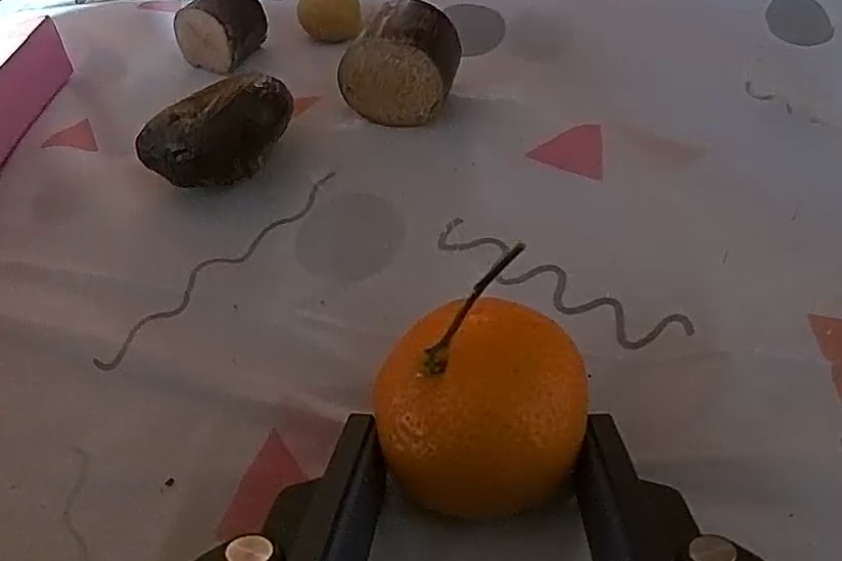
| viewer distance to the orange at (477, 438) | 100 millimetres. |
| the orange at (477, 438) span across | 37 millimetres. |
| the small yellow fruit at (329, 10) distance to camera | 231 millimetres. |
